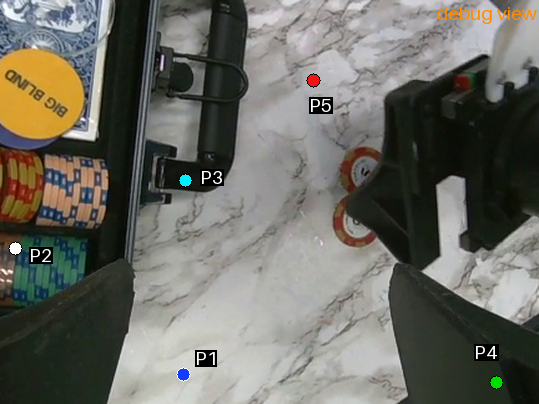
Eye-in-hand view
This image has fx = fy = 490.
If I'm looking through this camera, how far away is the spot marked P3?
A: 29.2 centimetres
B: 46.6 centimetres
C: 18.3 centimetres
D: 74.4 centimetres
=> A
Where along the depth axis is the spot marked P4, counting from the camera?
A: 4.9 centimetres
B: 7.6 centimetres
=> B
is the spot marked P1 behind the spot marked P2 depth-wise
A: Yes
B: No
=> A
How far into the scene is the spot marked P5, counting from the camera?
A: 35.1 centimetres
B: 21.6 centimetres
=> A
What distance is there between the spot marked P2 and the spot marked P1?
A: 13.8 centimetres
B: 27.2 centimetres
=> A
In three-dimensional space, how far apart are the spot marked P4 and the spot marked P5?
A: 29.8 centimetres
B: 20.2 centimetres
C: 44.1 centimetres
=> A
